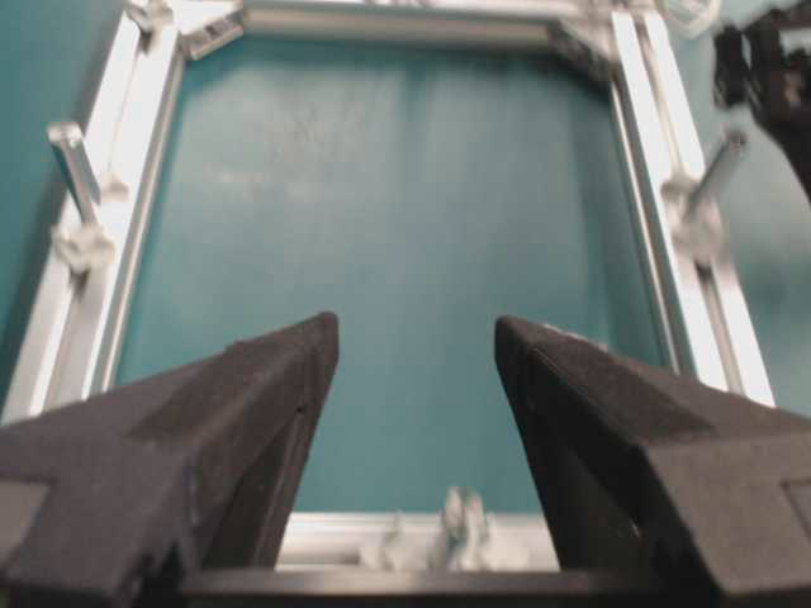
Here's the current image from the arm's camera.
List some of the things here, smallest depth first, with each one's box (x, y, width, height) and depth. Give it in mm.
silver aluminum frame: [275, 513, 285, 58]; 287 mm
metal peg: [47, 122, 53, 102]; 312 mm
silver aluminum frame: [3, 0, 770, 422]; 328 mm
metal peg: [684, 129, 64, 93]; 341 mm

